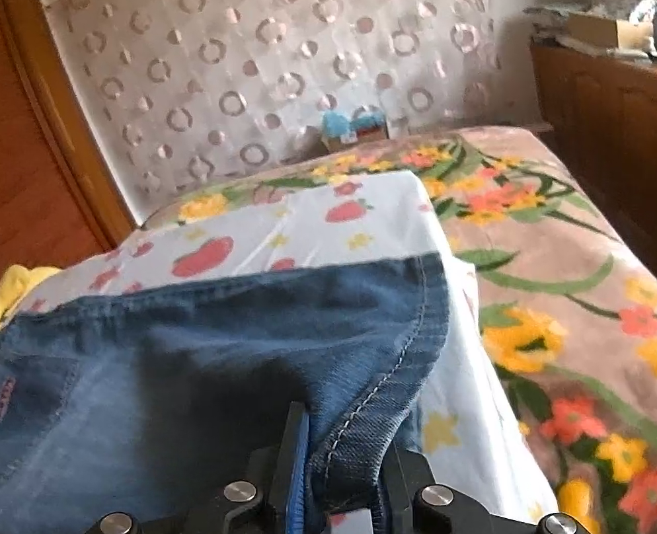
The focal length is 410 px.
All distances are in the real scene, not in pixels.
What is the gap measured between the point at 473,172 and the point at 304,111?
1.227 meters

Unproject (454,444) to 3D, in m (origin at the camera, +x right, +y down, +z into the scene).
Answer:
(0.061, 0.085, 0.176)

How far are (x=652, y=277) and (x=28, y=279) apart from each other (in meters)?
1.309

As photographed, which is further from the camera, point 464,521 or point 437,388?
point 437,388

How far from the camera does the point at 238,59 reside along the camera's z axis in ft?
6.164

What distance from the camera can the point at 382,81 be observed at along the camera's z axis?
6.297ft

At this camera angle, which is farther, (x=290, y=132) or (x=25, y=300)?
(x=290, y=132)

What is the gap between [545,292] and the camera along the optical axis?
1.950ft

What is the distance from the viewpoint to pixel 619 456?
1.093 ft

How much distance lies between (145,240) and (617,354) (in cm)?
69.2

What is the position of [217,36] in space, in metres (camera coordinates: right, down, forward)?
(-0.564, -1.199, 1.807)

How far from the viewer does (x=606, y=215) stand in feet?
4.199

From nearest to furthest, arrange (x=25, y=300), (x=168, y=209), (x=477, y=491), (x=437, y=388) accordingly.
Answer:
(x=477, y=491)
(x=437, y=388)
(x=25, y=300)
(x=168, y=209)

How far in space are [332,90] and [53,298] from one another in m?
1.793

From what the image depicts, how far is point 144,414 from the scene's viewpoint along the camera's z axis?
225 millimetres

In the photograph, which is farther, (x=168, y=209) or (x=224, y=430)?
(x=168, y=209)

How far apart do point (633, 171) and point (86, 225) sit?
2.019 meters

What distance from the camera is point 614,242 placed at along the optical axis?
66.1cm

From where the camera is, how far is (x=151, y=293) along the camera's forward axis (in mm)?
334

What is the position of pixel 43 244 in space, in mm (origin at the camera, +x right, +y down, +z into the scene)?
(-930, -99, 1097)

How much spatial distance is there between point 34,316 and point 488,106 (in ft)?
6.907

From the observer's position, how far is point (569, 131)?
1.616 meters

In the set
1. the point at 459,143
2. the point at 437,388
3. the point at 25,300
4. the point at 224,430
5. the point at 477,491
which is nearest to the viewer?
the point at 477,491
